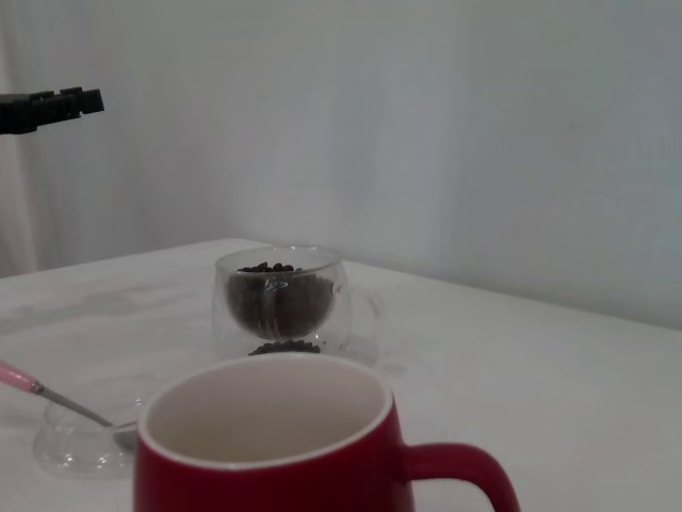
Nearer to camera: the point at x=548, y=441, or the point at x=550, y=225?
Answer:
The point at x=548, y=441.
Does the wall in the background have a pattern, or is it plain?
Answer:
Plain, with no clear pattern
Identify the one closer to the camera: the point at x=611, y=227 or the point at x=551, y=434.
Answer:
The point at x=551, y=434.
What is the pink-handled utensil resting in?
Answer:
A small clear glass dish
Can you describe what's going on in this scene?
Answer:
A red mug with a pale interior stands in the foreground on a white table, with a clear double-walled cup of dark beans behind it. To the left, a spoon with a pink handle rests in a small clear dish, and a black gripper-like part reaches in from the upper left. The background is a plain, pale wall.
